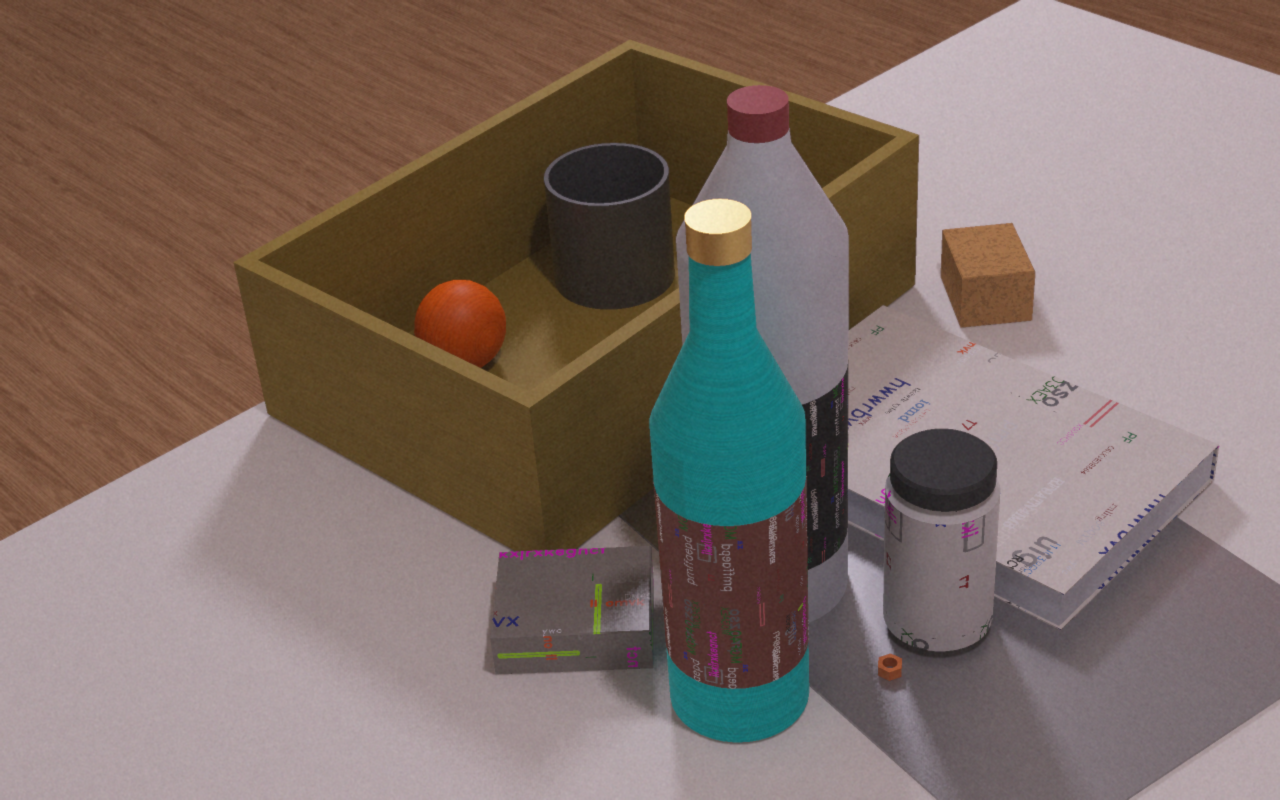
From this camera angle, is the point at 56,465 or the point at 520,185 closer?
the point at 520,185

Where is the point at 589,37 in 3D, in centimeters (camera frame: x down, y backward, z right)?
(-60.7, -318.0, -8.5)

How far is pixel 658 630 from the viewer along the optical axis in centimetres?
108.1

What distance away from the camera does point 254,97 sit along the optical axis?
308.0 centimetres

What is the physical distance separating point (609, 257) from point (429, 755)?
42.7cm

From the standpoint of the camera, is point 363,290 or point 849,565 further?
point 363,290

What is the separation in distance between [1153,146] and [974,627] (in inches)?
23.39

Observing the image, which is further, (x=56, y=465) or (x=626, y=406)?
(x=56, y=465)

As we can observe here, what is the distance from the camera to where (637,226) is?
1.306 meters

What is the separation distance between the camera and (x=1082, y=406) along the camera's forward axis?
1.176 metres

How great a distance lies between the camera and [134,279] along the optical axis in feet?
8.699

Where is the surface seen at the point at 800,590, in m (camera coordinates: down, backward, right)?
(0.097, -0.968, 0.082)

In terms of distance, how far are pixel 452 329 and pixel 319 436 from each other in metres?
0.111

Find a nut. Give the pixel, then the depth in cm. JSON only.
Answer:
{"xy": [891, 662], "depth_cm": 104.2}

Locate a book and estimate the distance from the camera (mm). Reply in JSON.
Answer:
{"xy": [1046, 445], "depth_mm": 1147}

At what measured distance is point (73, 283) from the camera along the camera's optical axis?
2653 mm

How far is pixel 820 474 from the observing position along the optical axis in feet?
3.339

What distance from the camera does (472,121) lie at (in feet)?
9.730

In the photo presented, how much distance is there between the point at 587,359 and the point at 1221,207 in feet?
1.880
